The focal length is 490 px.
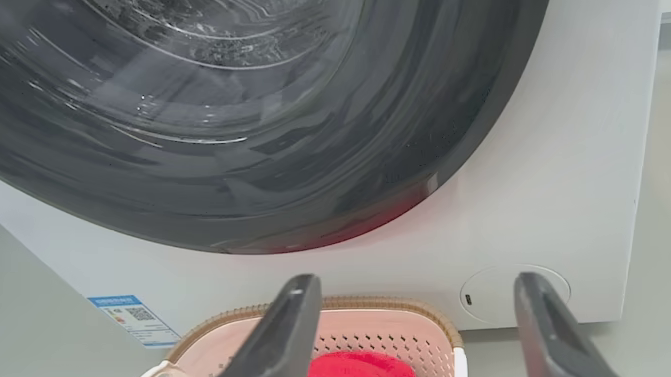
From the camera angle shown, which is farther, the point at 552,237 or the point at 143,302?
the point at 143,302

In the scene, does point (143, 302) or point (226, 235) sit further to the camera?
point (143, 302)

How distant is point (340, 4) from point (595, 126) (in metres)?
0.196

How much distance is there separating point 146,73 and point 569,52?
0.314 m

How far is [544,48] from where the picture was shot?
0.321 metres

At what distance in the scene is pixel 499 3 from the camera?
0.290 meters

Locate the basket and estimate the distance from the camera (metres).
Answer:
(383, 328), 0.440 metres

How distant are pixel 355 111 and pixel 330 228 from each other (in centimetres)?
10.0

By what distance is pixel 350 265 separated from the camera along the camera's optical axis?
18.76 inches

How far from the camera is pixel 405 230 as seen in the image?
43.9 cm

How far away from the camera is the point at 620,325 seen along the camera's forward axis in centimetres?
50.2

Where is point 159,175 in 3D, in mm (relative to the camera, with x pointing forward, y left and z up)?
(433, 136, 8)

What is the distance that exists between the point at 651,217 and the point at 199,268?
56.9 centimetres

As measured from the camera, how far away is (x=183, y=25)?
16.52 inches

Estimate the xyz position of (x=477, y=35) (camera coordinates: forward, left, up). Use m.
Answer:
(0.304, -0.085, 0.091)

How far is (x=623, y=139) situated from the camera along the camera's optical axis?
348 mm

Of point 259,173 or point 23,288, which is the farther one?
point 23,288

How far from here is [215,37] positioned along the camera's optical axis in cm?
41.5
